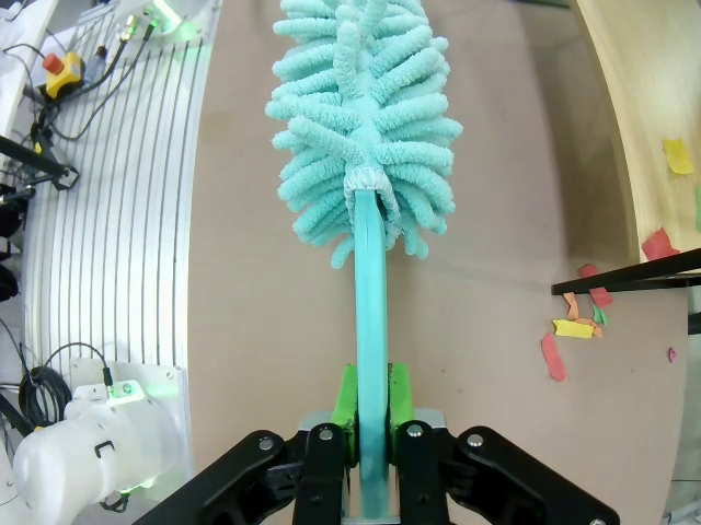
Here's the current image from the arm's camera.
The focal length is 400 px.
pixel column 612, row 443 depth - 350 millimeters
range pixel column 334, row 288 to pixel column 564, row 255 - 248 millimeters
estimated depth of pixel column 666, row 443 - 339 millimeters
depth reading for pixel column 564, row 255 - 379 millimeters
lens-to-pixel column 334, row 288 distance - 401 millimeters
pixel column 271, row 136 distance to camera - 426 millimeters
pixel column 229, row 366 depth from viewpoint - 405 millimeters
